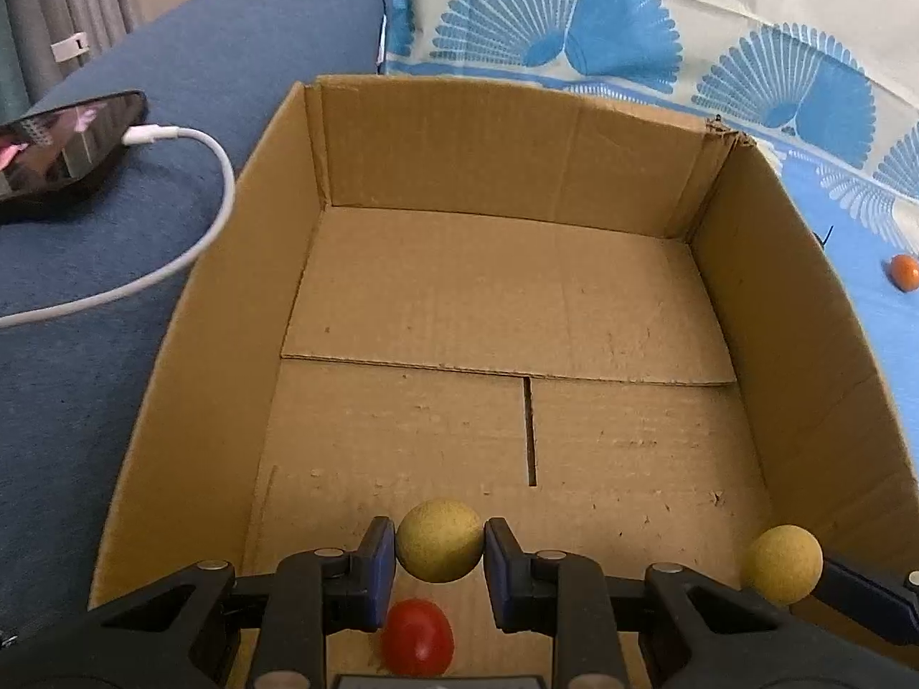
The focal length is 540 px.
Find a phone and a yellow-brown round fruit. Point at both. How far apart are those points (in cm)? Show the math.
Phone: at (19, 159), depth ≈ 15.7 cm
Yellow-brown round fruit: at (440, 541), depth ≈ 13.5 cm
Difference across the image ≈ 22.8 cm
Depth difference = 15.7 − 13.5 = 2.2 cm
Total distance = √(difference across the image² + depth difference²) = √(22.8² + 2.2²) = 22.9 cm
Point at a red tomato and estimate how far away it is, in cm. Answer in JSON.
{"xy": [417, 636], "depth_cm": 18.9}
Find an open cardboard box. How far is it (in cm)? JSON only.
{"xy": [514, 138], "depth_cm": 30.2}
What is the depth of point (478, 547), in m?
0.138
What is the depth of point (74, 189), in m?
0.152
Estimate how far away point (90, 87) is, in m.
0.221
